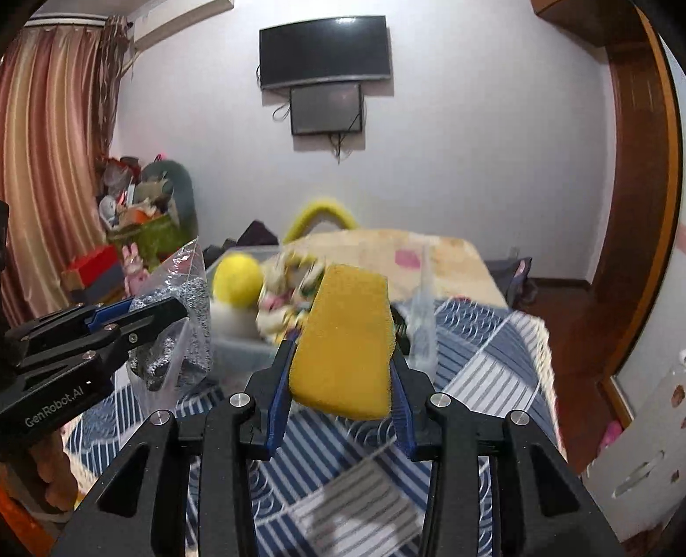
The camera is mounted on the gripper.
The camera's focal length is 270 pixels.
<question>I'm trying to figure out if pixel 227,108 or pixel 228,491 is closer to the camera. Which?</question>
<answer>Out of pixel 227,108 and pixel 228,491, closest to the camera is pixel 228,491.</answer>
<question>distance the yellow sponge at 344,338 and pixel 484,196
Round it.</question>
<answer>The yellow sponge at 344,338 and pixel 484,196 are 1.7 m apart.</answer>
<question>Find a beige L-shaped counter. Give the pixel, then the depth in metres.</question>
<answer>I'd need a view that shows the beige L-shaped counter, and this one doesn't.</answer>
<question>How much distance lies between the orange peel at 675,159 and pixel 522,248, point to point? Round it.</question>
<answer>I can't answer that: there isn't an orange peel in the photo.</answer>
